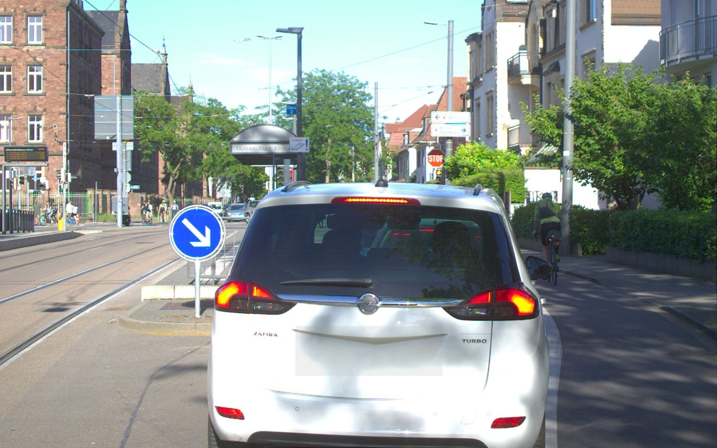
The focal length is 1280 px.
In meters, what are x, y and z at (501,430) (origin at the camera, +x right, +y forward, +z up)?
(0.71, 6.28, -1.03)

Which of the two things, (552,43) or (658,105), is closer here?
(658,105)

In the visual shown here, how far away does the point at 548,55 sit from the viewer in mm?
66005

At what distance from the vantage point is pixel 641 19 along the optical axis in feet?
162

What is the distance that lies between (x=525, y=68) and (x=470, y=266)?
60.3 metres

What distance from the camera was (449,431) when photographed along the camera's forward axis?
242 inches

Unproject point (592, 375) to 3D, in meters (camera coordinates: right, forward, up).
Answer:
(2.18, 11.80, -1.43)

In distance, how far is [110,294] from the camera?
20.9m

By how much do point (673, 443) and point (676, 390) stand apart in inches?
98.4

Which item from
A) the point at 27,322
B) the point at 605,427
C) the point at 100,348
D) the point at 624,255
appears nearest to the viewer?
the point at 605,427

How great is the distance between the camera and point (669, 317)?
1803cm

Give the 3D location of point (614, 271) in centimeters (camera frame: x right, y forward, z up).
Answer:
(558, 2756, -111)

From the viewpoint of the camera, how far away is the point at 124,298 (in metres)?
19.8

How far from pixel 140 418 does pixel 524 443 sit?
3733 millimetres

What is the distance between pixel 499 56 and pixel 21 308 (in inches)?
2157

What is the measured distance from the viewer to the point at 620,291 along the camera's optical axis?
902 inches

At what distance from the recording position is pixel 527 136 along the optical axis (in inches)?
2632

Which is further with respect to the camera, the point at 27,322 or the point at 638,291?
the point at 638,291

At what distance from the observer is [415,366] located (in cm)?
646

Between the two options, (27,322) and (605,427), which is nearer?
(605,427)

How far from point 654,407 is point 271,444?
4.60 meters

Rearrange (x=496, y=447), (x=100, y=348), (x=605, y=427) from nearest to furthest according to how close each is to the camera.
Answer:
(x=496, y=447)
(x=605, y=427)
(x=100, y=348)

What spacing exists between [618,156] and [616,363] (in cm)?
2236
